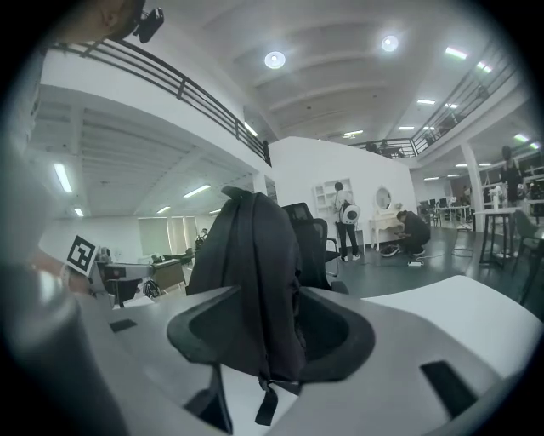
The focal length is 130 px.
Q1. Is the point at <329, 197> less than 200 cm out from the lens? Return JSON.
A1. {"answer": false}

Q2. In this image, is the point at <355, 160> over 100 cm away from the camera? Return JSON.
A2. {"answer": true}

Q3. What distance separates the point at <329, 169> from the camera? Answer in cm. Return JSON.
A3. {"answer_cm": 304.0}

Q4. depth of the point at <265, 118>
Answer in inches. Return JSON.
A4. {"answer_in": 149.9}

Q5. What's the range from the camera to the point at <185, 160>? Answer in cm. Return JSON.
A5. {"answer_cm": 194.2}

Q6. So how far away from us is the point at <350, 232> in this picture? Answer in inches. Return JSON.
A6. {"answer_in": 95.4}

